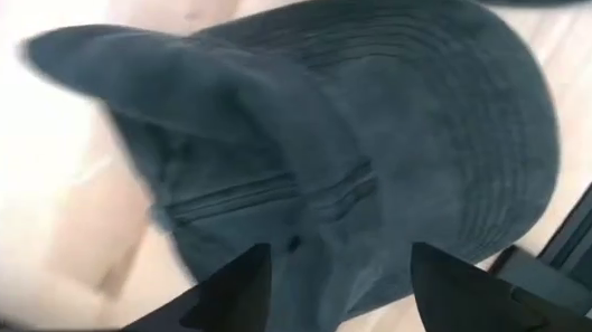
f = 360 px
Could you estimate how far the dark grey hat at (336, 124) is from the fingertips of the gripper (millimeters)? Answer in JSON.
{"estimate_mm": 85}
